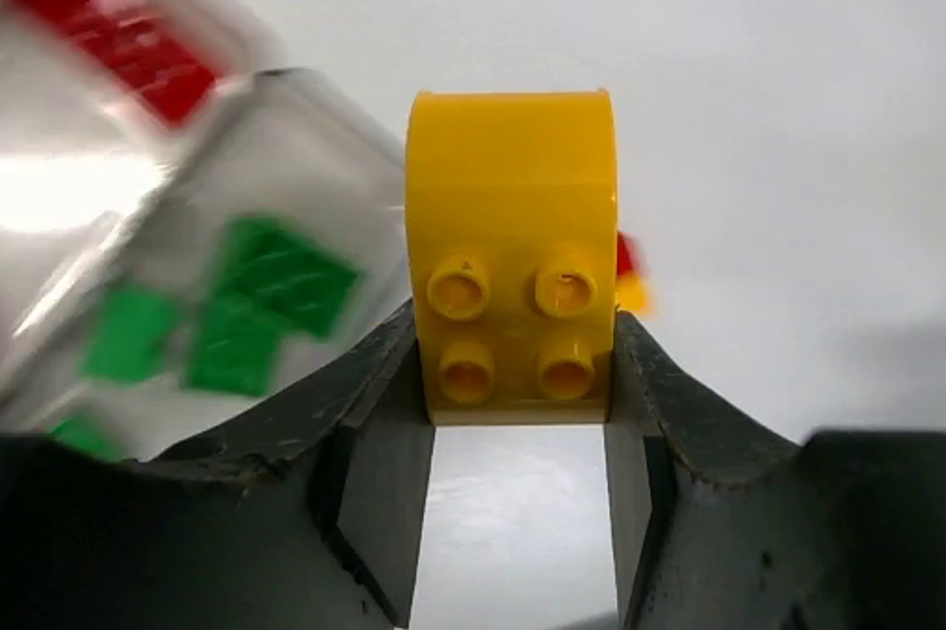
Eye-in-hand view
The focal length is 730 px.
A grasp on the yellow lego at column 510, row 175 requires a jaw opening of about 3.1 centimeters.
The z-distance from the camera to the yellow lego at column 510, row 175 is 10.7 centimeters.
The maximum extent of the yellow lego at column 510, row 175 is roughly 5.6 centimeters.
